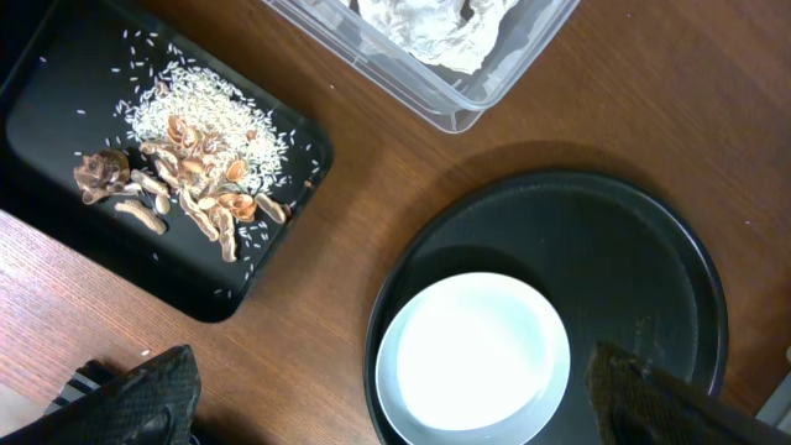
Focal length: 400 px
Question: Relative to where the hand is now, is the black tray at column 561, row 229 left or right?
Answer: Looks like right.

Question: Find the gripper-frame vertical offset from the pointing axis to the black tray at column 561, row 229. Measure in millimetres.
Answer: Move the gripper 104 millimetres down.

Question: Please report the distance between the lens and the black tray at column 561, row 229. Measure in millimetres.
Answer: Roughly 388 millimetres.

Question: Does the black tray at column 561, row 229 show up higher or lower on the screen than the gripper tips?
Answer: The black tray at column 561, row 229 is higher in the image.

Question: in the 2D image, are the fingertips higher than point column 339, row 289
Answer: No.

